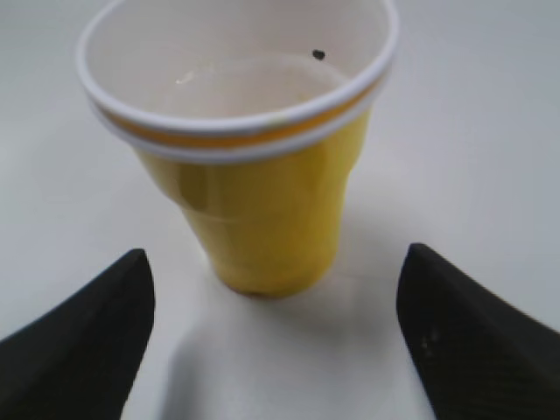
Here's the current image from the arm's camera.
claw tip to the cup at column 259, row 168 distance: 2 inches
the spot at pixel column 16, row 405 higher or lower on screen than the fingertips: lower
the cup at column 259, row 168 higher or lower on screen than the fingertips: higher
